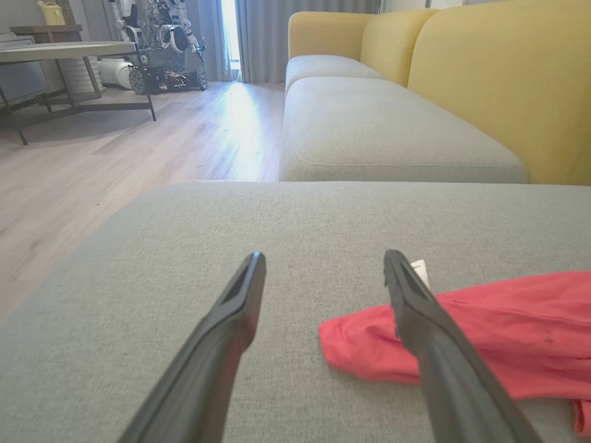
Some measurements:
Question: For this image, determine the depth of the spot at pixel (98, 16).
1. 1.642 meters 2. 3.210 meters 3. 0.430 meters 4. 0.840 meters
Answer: 2

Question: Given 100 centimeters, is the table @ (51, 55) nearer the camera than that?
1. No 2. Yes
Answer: 1

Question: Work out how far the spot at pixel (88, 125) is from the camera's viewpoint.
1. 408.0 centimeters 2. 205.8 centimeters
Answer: 2

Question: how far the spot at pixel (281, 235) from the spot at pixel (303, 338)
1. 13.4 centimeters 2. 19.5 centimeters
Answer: 1

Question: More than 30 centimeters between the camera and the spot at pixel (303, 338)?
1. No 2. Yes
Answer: 1

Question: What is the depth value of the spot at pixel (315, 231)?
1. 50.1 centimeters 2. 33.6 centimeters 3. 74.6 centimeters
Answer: 2

